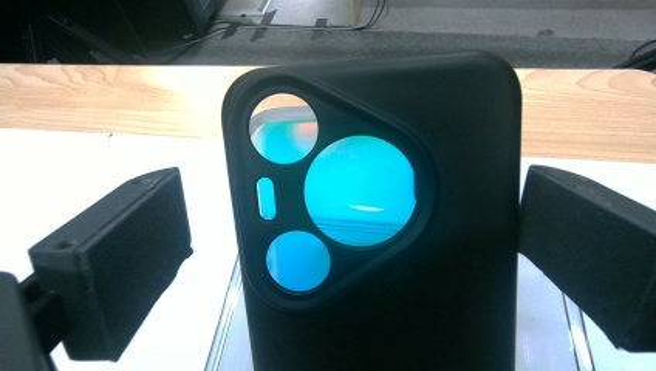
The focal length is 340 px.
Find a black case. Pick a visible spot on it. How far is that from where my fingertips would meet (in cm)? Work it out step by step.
Where the fingertips would meet: pixel (354, 204), depth ≈ 11.2 cm
Black case: pixel (413, 98), depth ≈ 8.9 cm
Forward = object depth - fingertip depth = 8.9 - 11.2 = -2.3 cm
Right of the fingertips ≈ 1.4 cm
Down from the fingertips ≈ -3.0 cm
Straight-line distance = sqrt(forward^2 + right^2 + down^2) = sqrt((-2.3)^2 + 1.4^2 + (-3.0)^2) = 4.0 cm
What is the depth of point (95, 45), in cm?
119.3
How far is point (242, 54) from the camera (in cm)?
143.1
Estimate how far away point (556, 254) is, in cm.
7.7
